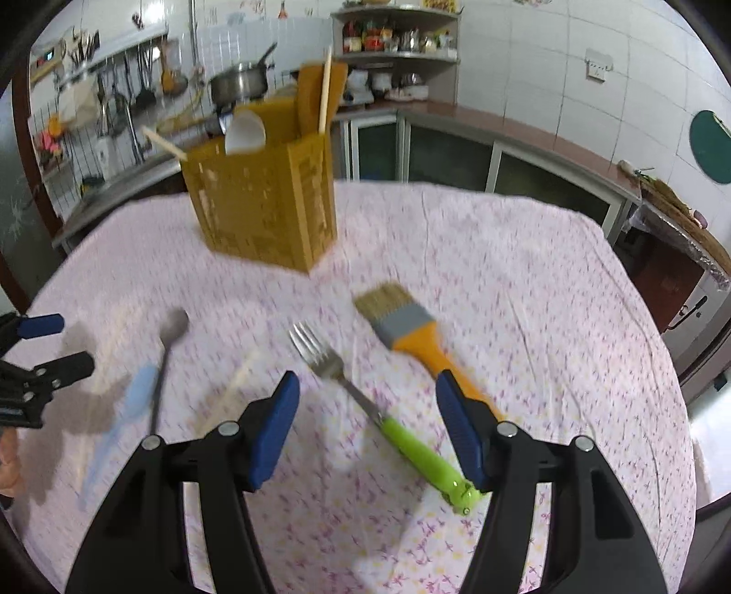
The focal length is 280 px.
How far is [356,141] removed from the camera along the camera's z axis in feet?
3.589

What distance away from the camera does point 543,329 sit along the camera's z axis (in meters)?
0.214

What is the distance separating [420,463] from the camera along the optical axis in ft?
0.484

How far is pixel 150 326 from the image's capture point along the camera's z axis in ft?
0.753

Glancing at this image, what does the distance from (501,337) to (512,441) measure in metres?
0.163

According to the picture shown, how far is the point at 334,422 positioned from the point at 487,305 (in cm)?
16.4

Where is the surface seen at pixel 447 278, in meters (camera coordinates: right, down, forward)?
(0.078, -0.020, 0.264)

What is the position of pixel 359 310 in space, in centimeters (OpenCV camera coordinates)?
(-0.6, 0.8, 23.8)

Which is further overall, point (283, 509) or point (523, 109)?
point (523, 109)

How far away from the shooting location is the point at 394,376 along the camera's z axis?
0.647ft

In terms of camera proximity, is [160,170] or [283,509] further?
[160,170]

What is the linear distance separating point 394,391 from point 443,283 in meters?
0.119

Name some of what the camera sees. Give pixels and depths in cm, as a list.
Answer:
- yellow slotted utensil holder (270, 201): 23.0 cm
- orange-handled brush (411, 329): 21.4 cm
- pink flowered cloth (526, 320): 22.2 cm
- green-handled fork (366, 402): 18.3 cm

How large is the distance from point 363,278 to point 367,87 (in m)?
1.747

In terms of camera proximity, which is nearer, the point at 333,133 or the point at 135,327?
the point at 135,327

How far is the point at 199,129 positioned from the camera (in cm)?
103.6

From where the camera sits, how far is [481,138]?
34.84 inches

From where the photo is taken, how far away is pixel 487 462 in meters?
0.065
